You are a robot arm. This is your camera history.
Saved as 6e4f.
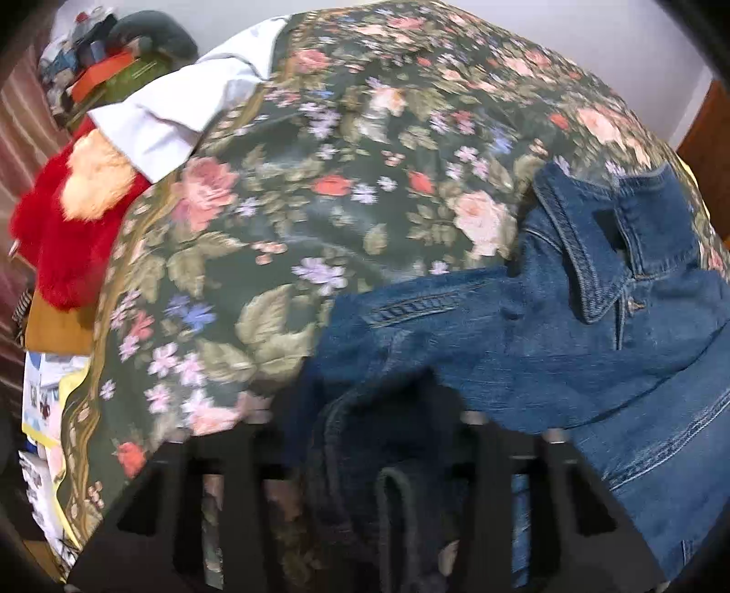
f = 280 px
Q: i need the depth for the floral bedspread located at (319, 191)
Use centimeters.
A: The depth of the floral bedspread located at (319, 191) is 17.1 cm.
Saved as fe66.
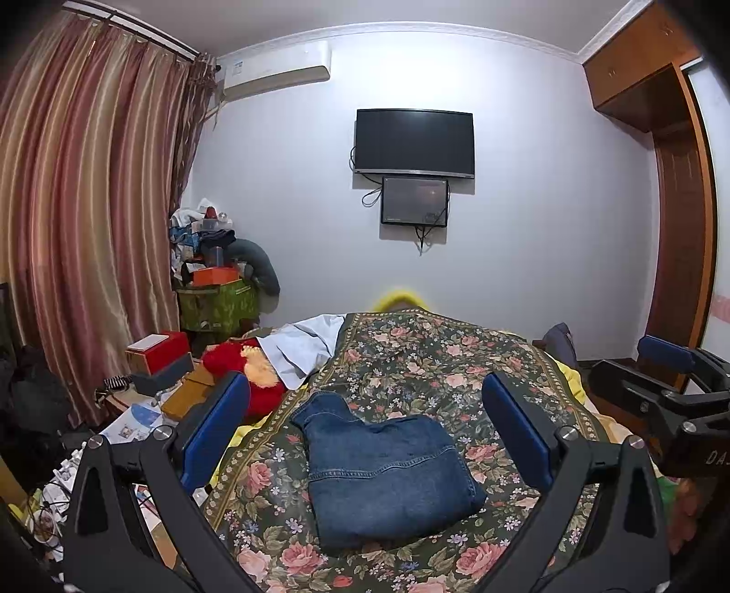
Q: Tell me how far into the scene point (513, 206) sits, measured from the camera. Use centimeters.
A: Seen from the camera, point (513, 206) lies at a depth of 156.9 cm.
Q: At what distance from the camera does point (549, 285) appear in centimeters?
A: Point (549, 285) is at a depth of 162.9 cm.
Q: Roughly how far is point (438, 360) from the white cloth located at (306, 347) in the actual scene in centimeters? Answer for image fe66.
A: Measured point to point, point (438, 360) and the white cloth located at (306, 347) are 43.3 cm apart.
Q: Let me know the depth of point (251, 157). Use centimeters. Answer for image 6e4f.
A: The camera sees point (251, 157) at a depth of 17.0 cm.
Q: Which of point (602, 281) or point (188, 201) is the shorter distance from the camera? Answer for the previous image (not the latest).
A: Weighing point (602, 281) against point (188, 201) for camera distance, the nearer is point (602, 281).
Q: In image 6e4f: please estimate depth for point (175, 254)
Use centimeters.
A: Seen from the camera, point (175, 254) lies at a depth of 13.6 cm.
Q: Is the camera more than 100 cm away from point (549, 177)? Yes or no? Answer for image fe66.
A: Yes.
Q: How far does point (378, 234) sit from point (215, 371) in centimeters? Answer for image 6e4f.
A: The vector from point (215, 371) to point (378, 234) has a length of 11.9 cm.
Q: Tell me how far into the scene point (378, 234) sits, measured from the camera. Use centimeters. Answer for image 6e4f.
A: The z-distance from the camera to point (378, 234) is 16.8 cm.
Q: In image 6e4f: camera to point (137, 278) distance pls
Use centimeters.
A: From the lens, point (137, 278) is about 12.2 cm away.
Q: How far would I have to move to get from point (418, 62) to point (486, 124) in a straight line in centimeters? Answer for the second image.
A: From point (418, 62) to point (486, 124) it is 65.5 cm.
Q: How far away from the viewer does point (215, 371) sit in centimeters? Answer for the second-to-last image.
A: Along the camera's viewing axis, point (215, 371) is 11.1 cm out.
